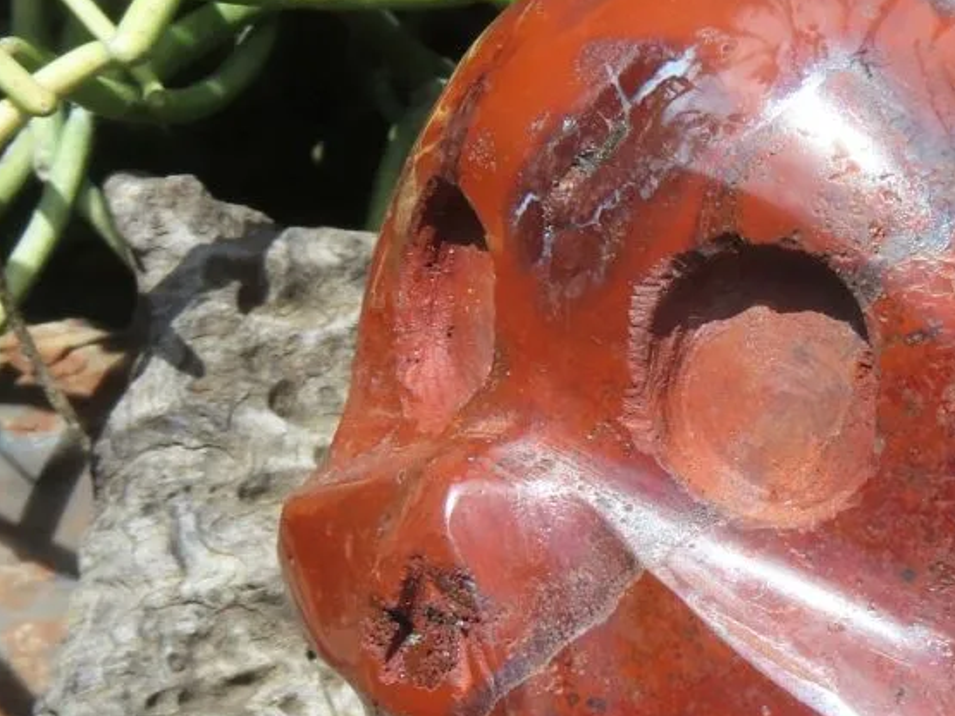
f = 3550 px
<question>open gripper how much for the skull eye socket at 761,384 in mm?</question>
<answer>approx. 25 mm</answer>
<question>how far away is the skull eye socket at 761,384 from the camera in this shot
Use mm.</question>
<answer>approx. 314 mm</answer>
